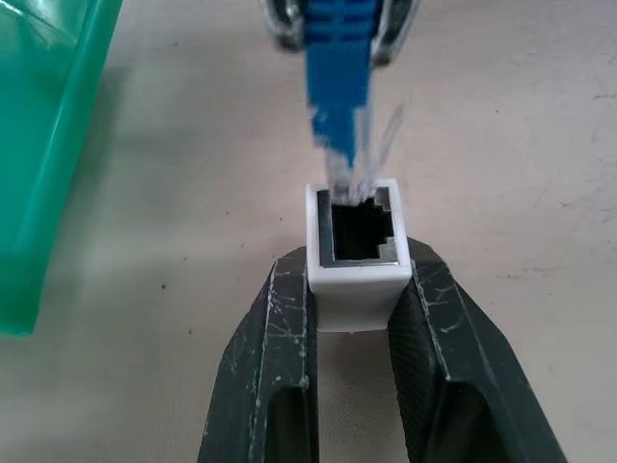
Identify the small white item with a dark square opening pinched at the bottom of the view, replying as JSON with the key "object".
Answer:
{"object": "network cable coupler"}
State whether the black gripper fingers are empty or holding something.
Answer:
The black gripper fingers are holding something.
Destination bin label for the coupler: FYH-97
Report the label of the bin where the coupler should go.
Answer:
The coupler should go in the bin labelled FYH-97.
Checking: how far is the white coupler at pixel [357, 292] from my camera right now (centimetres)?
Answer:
8
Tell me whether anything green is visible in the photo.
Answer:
Yes, there is.
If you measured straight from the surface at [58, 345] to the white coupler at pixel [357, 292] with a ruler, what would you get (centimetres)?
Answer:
8
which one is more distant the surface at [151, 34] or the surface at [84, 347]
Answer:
surface at [151, 34]
